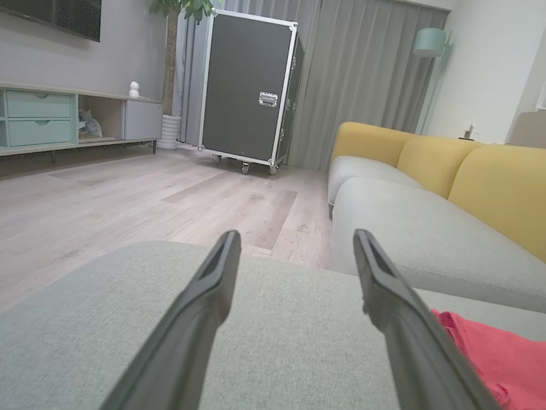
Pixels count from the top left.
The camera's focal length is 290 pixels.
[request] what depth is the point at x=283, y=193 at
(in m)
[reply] 2.318 metres.
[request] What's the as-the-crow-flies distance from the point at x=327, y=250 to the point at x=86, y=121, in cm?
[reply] 204.4 centimetres.
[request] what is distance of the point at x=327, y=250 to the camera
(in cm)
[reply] 142.4 centimetres.
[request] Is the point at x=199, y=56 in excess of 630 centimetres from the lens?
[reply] No.
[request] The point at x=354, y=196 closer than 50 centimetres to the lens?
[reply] No.
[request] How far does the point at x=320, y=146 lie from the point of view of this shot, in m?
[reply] 3.637 metres.
